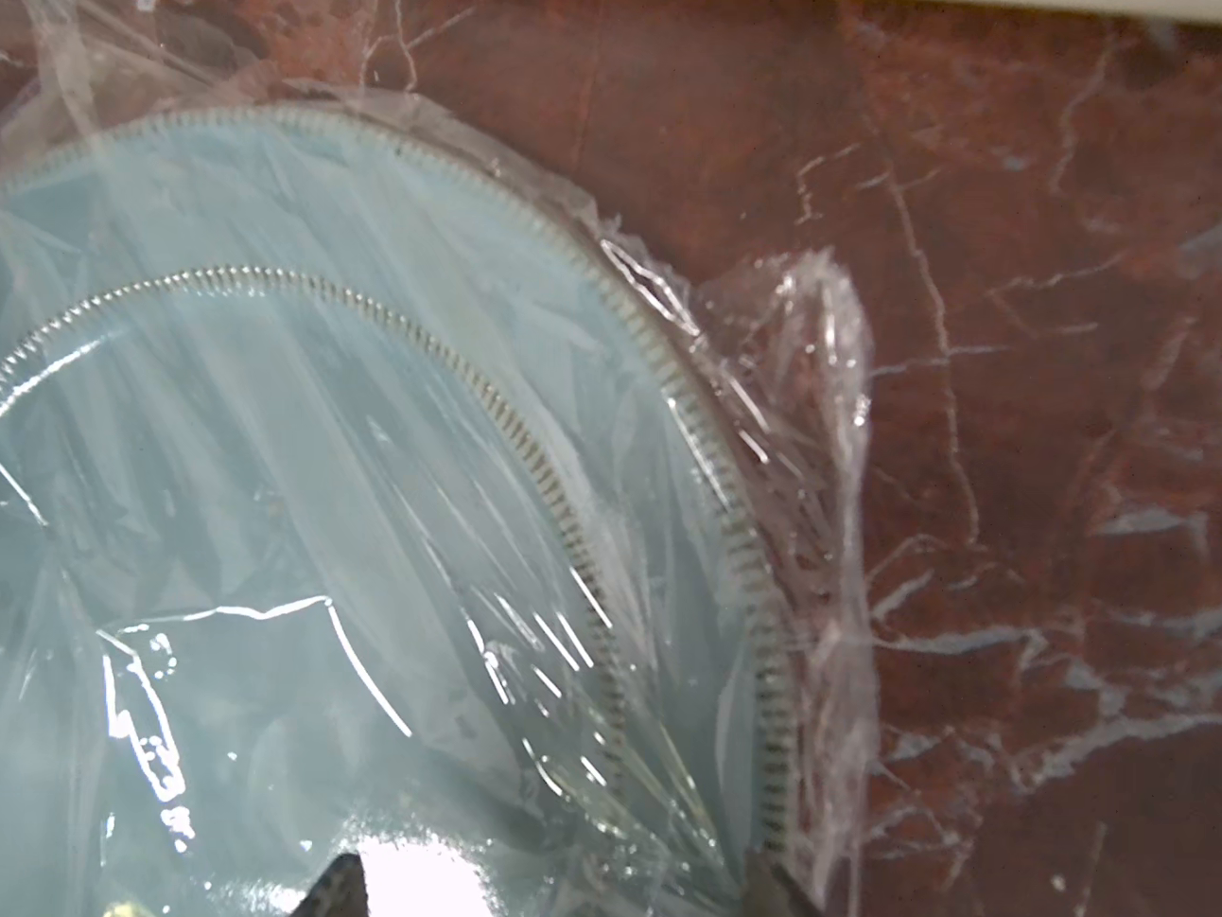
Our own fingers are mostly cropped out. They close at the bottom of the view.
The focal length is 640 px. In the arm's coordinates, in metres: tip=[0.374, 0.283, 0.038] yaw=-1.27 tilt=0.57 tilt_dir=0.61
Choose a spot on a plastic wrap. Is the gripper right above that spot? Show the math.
Plastic wrap: pixel (357, 519)
Going straight down, the gripper lands at: (576, 821)
Error right in the picture ≈ -0.042 m
Error up in the picture ≈ 0.053 m
Picture right, in the arm's axes = (cos(yaw), sin(yaw)) = (cos(-1.27), sin(-1.27)) = (0.296, -0.955)
Picture up, in the arm's axes = (-sin(yaw), cos(yaw)) = (0.955, 0.296)
Move = error right · picture right + error up · picture up = -0.042 · (0.296, -0.955) + 0.053 · (0.955, 0.296) = (0.038, 0.056) m
Target = tip + move = (0.374, 0.283) + (0.038, 0.056) = (0.412, 0.339) m
Distance to move = √(0.038² + 0.056²) = 0.068 m
Lined up (within 0.02 m)? 0.068 ≥ 0.02, so no
